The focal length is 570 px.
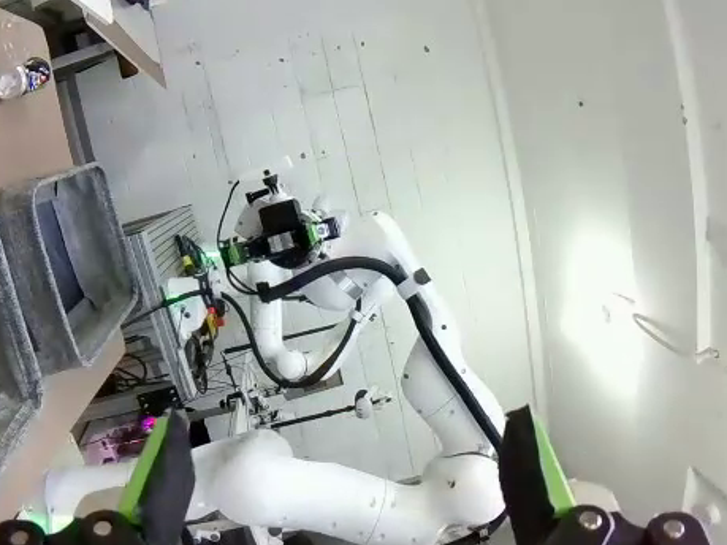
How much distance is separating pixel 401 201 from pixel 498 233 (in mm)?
708

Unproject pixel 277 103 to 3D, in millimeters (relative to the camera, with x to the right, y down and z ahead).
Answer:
(-513, -1036, 3387)

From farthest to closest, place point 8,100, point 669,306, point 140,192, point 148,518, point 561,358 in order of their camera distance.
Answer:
1. point 561,358
2. point 140,192
3. point 669,306
4. point 8,100
5. point 148,518

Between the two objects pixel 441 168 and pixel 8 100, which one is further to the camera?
pixel 441 168

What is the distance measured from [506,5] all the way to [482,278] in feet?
5.844

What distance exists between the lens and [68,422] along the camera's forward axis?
26.21 inches

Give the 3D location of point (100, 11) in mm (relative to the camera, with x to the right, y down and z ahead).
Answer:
(-630, -642, 1197)

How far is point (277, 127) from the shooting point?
341.7 centimetres

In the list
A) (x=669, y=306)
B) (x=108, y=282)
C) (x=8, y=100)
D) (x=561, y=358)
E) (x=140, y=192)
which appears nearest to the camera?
(x=8, y=100)

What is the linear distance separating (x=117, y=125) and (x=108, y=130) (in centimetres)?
6.9

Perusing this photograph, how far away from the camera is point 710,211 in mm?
1924

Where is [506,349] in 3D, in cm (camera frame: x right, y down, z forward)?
(102.3, 54.4, 399.5)

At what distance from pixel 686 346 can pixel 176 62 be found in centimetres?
317.5

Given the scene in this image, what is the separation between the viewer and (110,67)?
3149 mm

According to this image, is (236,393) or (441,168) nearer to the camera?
(236,393)

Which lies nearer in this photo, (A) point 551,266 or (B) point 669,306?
(B) point 669,306

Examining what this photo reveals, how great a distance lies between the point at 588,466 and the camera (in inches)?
138.53

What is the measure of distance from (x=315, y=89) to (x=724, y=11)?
96.23 inches

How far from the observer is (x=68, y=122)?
313.5cm

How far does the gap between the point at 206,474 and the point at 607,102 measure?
2.385 metres

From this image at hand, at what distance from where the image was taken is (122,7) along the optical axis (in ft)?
6.684

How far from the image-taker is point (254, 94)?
10.990ft

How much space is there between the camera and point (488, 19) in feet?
10.891
